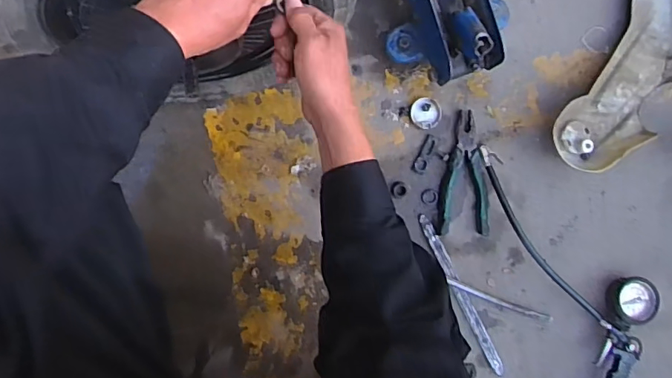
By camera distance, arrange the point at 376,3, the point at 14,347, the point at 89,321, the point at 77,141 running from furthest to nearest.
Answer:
the point at 376,3 > the point at 89,321 > the point at 77,141 > the point at 14,347

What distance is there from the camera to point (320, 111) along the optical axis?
495 millimetres

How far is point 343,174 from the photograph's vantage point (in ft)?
1.635

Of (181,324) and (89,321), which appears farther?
(181,324)

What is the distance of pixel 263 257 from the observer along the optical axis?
784 millimetres

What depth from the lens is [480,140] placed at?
0.793m

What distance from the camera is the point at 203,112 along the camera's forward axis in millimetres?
764

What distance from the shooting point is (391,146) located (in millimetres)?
785

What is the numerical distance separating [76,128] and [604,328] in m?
0.800

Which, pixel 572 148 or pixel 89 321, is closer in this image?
pixel 89 321

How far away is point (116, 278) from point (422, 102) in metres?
0.503

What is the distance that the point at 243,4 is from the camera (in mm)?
443

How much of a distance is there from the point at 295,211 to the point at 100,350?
1.231 feet

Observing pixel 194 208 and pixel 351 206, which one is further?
pixel 194 208

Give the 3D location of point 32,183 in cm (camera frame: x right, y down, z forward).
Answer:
(-19.7, -0.3, 33.8)

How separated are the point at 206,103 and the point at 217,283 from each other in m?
0.270

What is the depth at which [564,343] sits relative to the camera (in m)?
0.814

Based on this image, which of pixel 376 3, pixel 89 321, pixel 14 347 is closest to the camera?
pixel 14 347

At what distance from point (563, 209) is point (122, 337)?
67.5 centimetres

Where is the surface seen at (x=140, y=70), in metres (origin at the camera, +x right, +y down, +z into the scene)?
(-0.150, -0.092, 0.397)

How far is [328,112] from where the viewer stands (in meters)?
0.493

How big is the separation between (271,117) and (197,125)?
10.9 cm

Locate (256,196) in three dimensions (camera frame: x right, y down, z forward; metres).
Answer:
(-0.120, 0.011, 0.778)
